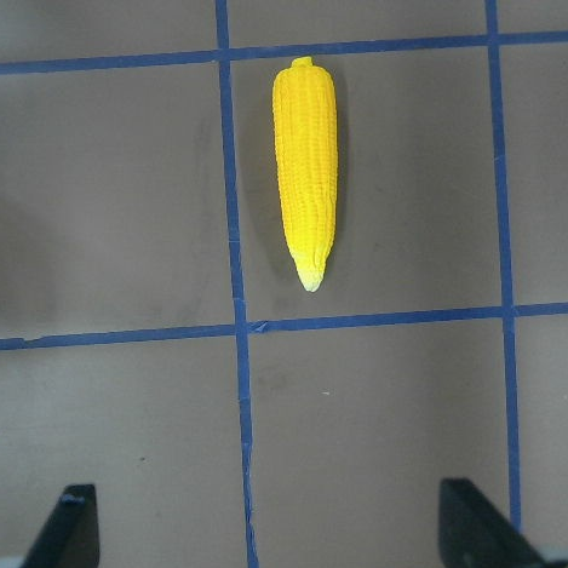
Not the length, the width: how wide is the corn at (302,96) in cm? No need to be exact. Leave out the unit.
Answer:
5
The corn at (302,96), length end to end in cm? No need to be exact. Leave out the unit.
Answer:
19
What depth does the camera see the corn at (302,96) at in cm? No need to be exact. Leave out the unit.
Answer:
44
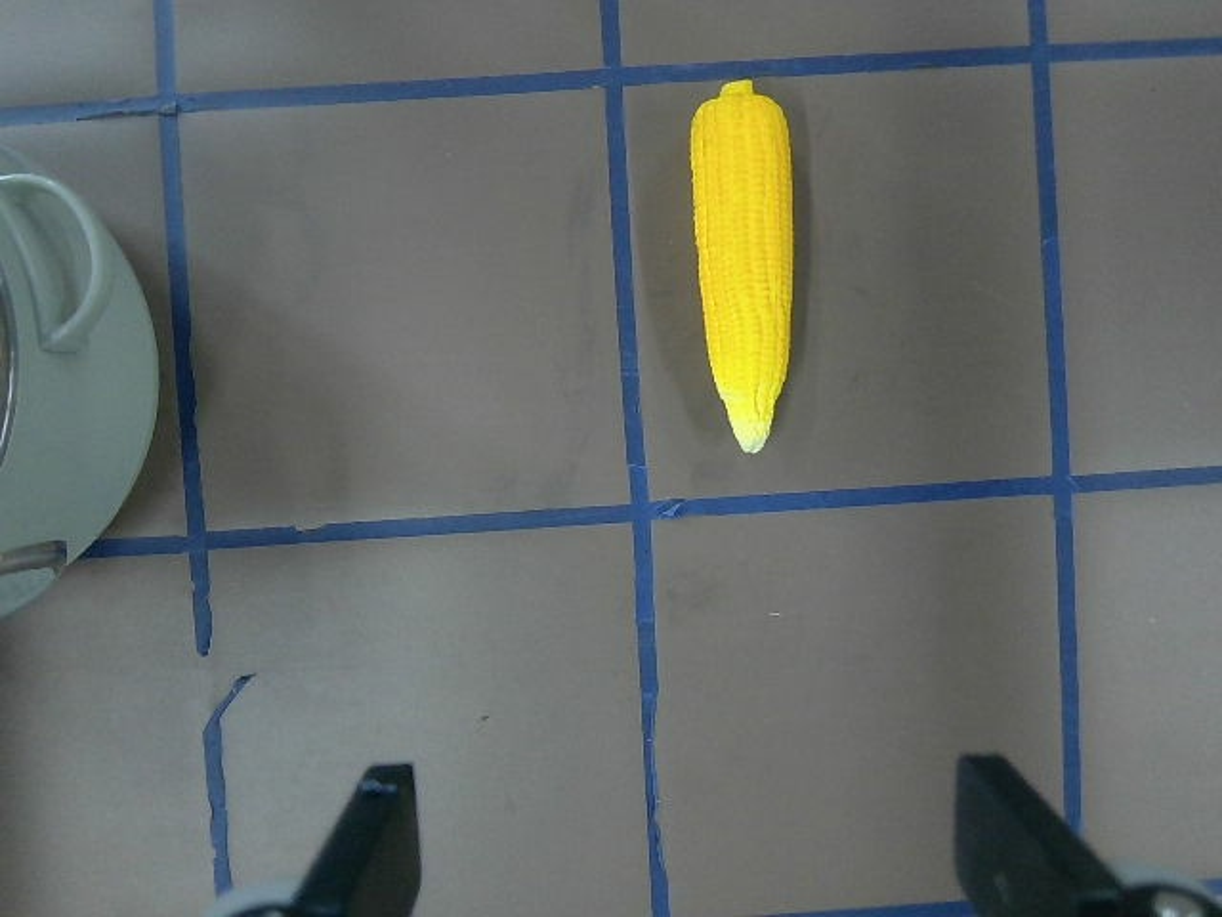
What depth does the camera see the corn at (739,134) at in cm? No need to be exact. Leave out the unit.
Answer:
44
